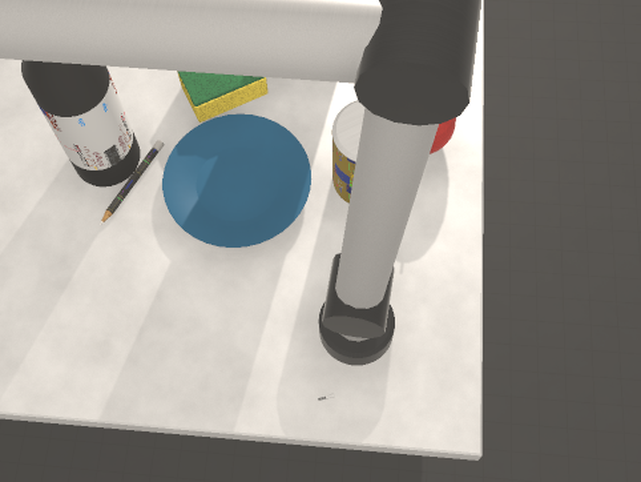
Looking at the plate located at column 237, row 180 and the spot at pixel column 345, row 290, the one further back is the plate located at column 237, row 180.
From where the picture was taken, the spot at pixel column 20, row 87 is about 104.1 cm away.
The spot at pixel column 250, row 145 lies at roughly 99.9 cm from the camera.
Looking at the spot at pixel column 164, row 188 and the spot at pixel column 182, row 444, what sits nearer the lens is the spot at pixel column 164, row 188.
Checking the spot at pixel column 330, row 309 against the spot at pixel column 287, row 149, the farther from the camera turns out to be the spot at pixel column 287, row 149.
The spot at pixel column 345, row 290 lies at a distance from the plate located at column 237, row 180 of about 26.8 cm.
